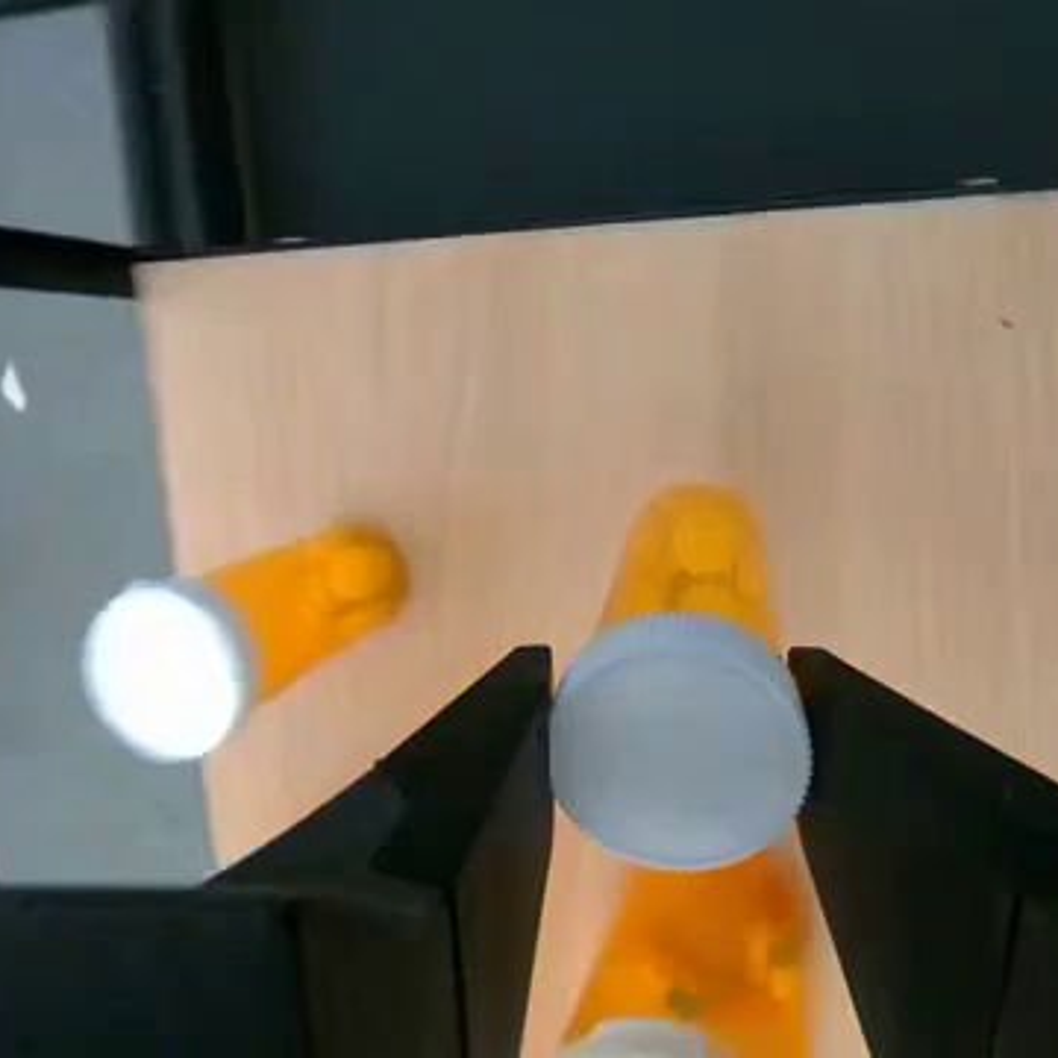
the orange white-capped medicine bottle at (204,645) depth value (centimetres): 13.3
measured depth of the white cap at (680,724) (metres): 0.086
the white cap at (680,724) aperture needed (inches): 0.9
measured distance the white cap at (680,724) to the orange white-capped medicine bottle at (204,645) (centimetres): 7.8
